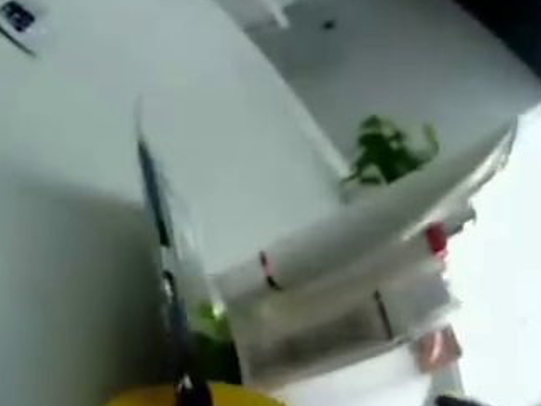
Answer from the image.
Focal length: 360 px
The front-to-back separation from the spot at pixel (53,103) back to the spot at pixel (270,302) is 4.5 cm.
The distance between the lens and the spot at pixel (391,59) is 283.0 cm.
The range from the camera to the spot at pixel (54,229) is 11.9 cm.
The camera depth at the spot at pixel (81,117) is 16.6 cm.
Straight-line distance, the spot at pixel (53,103) to the spot at pixel (54,229): 7.4 cm.
The range from the camera to the spot at pixel (364,46) is 297.8 cm.
Going straight from the spot at pixel (364,46) to the spot at pixel (81,117) covers 328.2 cm.
